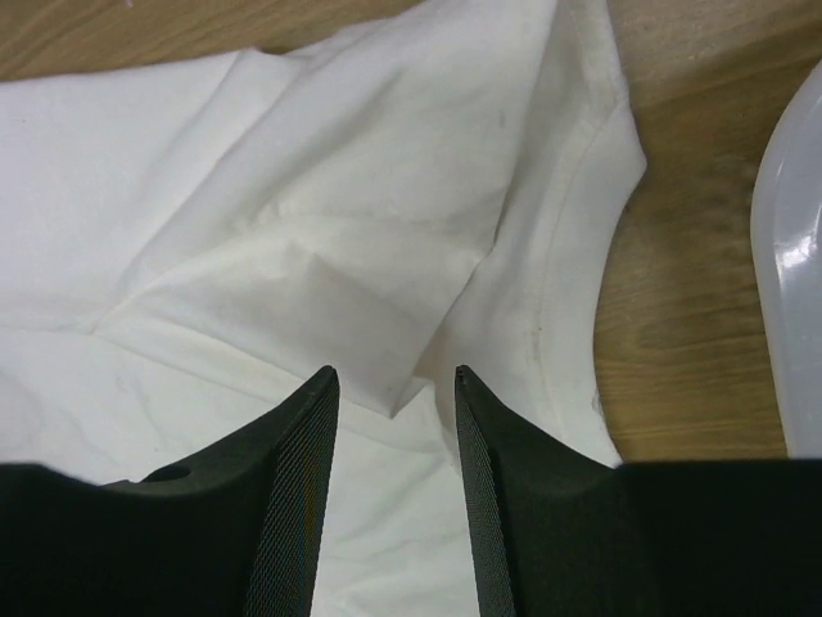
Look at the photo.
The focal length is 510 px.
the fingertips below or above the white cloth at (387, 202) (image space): below
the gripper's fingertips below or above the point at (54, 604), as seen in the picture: above
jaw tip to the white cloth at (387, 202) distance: 87 mm
